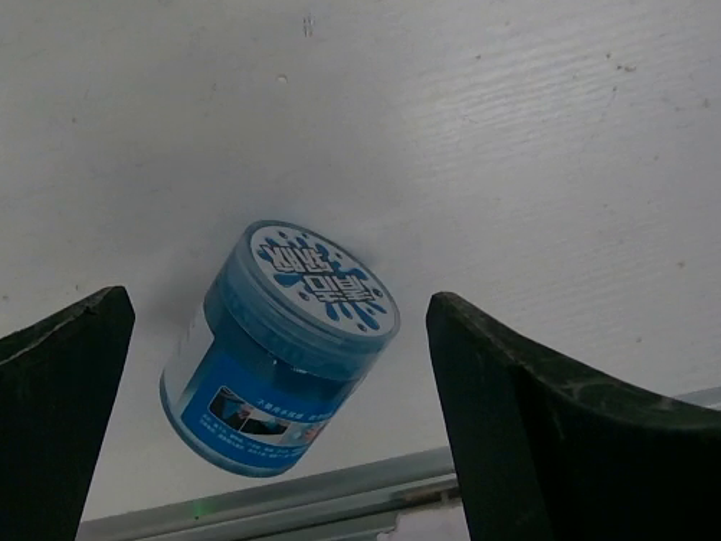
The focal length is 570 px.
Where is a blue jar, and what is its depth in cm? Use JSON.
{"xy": [281, 348], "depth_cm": 17.4}
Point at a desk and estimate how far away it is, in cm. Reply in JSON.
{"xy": [423, 61], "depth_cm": 19.5}
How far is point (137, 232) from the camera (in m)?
0.229
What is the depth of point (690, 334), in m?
0.239
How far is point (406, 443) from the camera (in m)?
0.272
